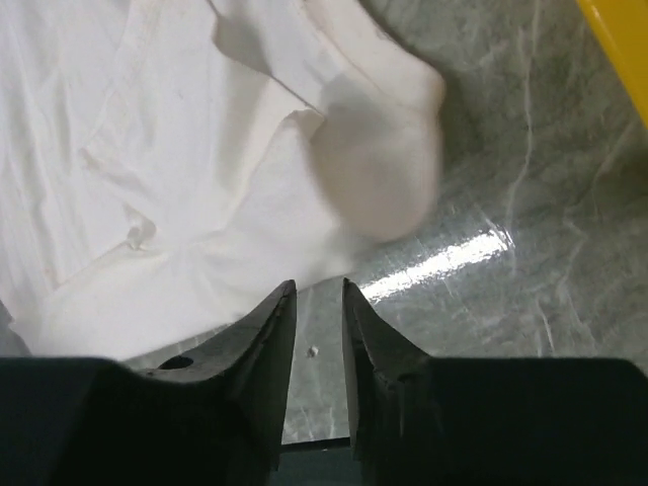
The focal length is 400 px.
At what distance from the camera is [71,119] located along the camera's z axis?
338 millimetres

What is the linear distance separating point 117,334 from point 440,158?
393 millimetres

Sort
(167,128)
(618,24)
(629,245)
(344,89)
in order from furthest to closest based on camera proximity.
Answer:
1. (167,128)
2. (344,89)
3. (629,245)
4. (618,24)

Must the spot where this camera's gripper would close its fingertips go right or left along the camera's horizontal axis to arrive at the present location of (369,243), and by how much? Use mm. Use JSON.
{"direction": "right", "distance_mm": 26}

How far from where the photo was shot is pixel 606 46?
142 mm

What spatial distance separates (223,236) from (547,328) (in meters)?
0.215

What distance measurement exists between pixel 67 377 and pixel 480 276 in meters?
0.199

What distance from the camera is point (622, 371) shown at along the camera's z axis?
33mm

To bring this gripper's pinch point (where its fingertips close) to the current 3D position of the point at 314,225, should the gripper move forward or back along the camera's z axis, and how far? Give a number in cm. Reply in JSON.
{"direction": "forward", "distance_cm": 5.2}

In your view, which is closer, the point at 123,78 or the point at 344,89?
the point at 344,89

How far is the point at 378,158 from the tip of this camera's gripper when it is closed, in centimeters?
8.2

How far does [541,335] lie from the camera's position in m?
0.200

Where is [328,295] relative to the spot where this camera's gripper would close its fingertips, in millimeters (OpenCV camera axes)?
(3, 17, 112)

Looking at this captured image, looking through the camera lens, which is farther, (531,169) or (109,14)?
(109,14)

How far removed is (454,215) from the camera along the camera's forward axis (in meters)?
0.201

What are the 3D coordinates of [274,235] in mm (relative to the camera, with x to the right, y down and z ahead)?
(-33, -3, 228)

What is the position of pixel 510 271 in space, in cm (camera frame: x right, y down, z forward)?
(8.8, 1.5, 19.6)

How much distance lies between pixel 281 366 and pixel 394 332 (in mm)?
42

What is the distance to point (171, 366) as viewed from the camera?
74 mm

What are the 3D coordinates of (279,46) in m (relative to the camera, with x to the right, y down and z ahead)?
(-0.029, -0.107, 0.217)

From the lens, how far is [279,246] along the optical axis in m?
0.232

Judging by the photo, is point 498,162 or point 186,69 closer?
point 498,162

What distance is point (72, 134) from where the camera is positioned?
344 millimetres

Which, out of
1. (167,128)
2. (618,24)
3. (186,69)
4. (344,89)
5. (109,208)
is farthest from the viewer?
(109,208)

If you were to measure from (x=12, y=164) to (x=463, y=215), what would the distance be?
465 millimetres

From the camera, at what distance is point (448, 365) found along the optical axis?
1.33 inches

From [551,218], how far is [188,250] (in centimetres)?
25.5
